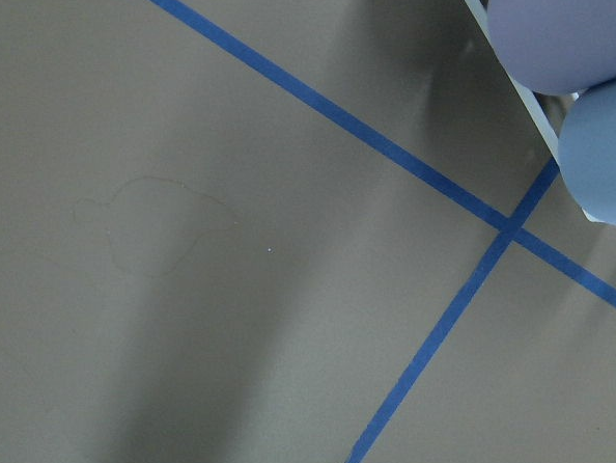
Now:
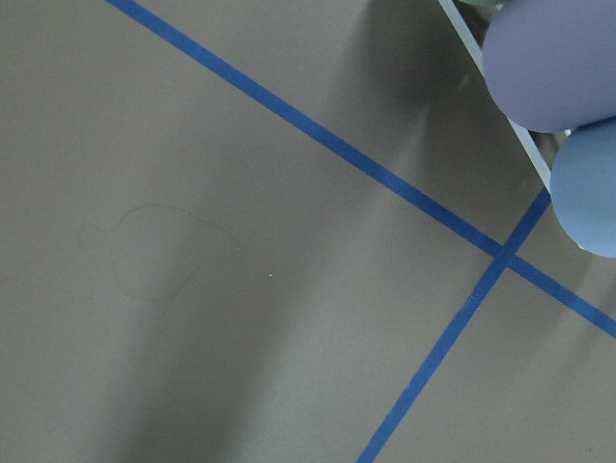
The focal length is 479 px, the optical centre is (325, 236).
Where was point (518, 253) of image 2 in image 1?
[524, 226]
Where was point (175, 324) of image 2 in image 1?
[173, 299]
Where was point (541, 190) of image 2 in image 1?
[549, 160]
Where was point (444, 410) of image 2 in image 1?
[448, 387]
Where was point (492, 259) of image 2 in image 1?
[497, 232]
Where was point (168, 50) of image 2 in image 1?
[163, 17]
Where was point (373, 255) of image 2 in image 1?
[375, 229]
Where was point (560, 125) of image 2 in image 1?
[568, 86]
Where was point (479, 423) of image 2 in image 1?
[484, 400]
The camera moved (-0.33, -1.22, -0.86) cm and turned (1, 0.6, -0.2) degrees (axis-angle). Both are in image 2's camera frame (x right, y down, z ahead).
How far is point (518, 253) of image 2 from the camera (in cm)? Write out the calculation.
Match in image 1: (524, 226)
Lens distortion: small
Without the rotation = (524, 226) rotated by (-1, -0.6, 0.2) degrees = (518, 235)
Parallax in y = 235 - 253 = -18 px
Pixels from centre = 235 - 236 = -1 px
Depth = (focal length · move down - pixels from centre · move ahead) / parallax = (479 · (-1.22) - (-1) · (-0.86)) / (-18) = (-584.38 - 0.86) / (-18) = -585.24 / (-18) = 32.5 cm
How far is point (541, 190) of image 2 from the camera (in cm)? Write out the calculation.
Match in image 1: (549, 160)
Lens distortion: small
Without the rotation = (549, 160) rotated by (-1, -0.6, 0.2) degrees = (543, 170)
Parallax in y = 170 - 190 = -20 px
Pixels from centre = 170 - 236 = -66 px
Depth = (focal length · move down - pixels from centre · move ahead) / parallax = (479 · (-1.22) - (-66) · (-0.86)) / (-20) = (-584.38 - 56.76) / (-20) = -641.14 / (-20) = 32.1 cm
